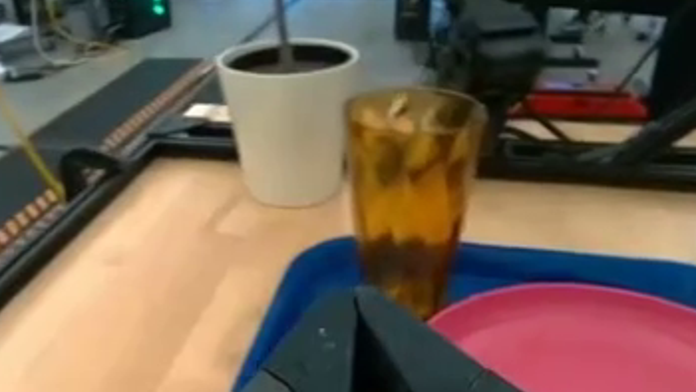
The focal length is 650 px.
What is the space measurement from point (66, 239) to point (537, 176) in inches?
18.54

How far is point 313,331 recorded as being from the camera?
87mm

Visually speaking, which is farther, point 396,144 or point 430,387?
point 396,144

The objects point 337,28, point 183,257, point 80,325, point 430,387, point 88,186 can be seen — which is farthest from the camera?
point 337,28

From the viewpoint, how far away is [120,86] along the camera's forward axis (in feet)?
12.458

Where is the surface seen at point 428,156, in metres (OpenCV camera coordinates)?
(0.049, -0.024, 0.407)

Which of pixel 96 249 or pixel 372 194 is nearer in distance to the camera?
pixel 372 194

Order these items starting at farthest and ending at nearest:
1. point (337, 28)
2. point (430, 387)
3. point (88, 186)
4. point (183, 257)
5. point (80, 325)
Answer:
point (337, 28) > point (88, 186) > point (183, 257) > point (80, 325) > point (430, 387)

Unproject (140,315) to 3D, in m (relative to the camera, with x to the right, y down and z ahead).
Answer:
(-0.161, 0.092, 0.483)

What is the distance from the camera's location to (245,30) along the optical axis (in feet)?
15.956

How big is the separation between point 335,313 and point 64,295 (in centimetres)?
47.2

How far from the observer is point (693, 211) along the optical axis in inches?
24.50

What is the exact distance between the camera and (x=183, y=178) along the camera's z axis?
0.698 metres

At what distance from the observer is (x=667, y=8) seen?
3.044 ft

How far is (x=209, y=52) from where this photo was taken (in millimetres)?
4379

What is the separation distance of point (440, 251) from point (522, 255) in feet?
0.337

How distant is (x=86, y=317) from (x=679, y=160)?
59.7cm

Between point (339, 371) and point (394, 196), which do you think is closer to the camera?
point (339, 371)

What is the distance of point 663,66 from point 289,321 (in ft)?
2.349

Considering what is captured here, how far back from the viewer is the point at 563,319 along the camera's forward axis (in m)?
0.436

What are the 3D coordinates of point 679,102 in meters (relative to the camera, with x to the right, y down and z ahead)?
(0.461, -0.130, 0.943)

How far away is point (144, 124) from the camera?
3.187 metres

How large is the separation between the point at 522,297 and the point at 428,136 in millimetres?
131
